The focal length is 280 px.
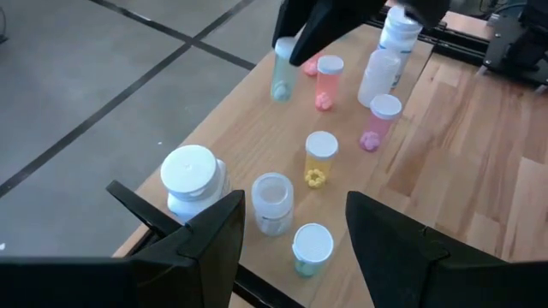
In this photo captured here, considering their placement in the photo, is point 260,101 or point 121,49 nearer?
point 260,101

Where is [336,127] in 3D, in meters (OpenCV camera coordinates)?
(0.068, -0.034, 0.315)

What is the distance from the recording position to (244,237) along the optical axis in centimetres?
24.8

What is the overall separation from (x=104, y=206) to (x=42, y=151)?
1.851ft

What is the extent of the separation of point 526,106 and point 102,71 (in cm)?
220.4

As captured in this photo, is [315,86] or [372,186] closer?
[315,86]

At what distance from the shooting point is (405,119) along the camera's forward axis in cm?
50.9

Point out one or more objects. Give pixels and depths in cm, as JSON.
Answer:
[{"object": "large white bottle", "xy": [190, 174], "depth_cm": 19.1}, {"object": "white cap", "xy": [285, 47], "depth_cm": 24.3}]

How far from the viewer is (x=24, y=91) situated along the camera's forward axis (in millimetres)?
1784

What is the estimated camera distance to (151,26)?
7.136ft

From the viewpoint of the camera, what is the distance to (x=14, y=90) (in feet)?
5.892

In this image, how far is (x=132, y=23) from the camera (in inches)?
86.41

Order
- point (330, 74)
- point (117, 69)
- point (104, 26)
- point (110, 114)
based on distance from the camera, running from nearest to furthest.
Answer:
point (330, 74) → point (110, 114) → point (117, 69) → point (104, 26)

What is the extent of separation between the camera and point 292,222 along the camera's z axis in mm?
257

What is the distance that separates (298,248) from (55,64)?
8.040 feet

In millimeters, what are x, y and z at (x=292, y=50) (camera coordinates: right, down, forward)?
(14, -93, 241)

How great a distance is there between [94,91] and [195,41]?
2.528 ft

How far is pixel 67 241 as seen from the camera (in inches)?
49.21
